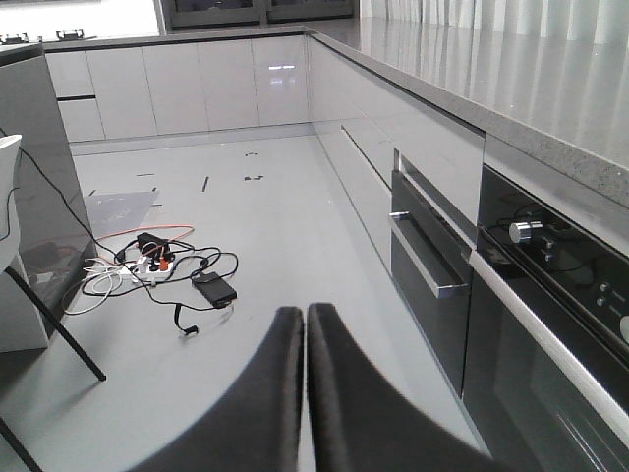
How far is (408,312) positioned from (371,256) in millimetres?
417

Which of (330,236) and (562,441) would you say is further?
(330,236)

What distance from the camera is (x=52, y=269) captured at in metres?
1.80

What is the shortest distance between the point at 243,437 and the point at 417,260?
1237 mm

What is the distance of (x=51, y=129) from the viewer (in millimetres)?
1840

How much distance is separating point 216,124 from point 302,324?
3847mm

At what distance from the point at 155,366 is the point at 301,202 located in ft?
4.36

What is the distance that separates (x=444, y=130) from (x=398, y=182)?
0.46m

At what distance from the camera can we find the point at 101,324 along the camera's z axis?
1735 mm

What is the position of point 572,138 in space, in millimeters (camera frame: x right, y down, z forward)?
(345, -99, 627)

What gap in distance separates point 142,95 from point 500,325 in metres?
3.40

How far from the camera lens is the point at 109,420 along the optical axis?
1328 mm

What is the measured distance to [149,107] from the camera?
3728 millimetres

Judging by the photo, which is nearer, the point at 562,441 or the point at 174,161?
the point at 562,441

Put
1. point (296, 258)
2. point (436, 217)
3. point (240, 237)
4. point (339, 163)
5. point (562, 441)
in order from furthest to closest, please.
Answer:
point (339, 163) → point (240, 237) → point (296, 258) → point (436, 217) → point (562, 441)

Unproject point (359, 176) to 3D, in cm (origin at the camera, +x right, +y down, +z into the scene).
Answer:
(25.0, -17.4, 216.1)

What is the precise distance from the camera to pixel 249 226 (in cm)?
240.7

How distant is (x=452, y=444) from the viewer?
62 mm

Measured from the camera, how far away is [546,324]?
0.71m

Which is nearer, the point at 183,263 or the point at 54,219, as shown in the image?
the point at 54,219

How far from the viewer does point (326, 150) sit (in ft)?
10.53

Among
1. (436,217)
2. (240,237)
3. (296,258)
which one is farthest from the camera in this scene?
(240,237)

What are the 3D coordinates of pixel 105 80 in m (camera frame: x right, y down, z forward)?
(-1.463, -1.004, 3.624)
